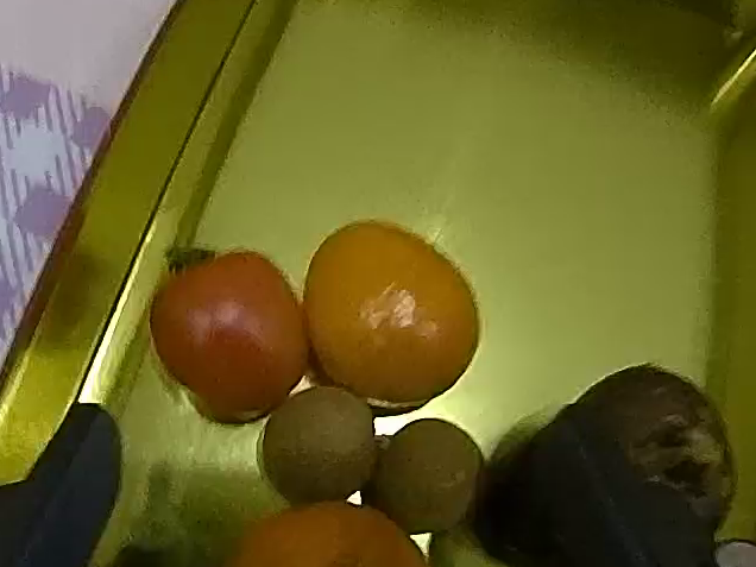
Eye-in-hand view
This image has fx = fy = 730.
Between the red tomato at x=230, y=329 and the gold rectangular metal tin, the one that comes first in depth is the red tomato.
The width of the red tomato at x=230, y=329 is 31mm.
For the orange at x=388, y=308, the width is 38mm.
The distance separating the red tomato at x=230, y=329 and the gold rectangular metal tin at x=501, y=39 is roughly 125mm.
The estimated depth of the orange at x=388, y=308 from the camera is 147mm.
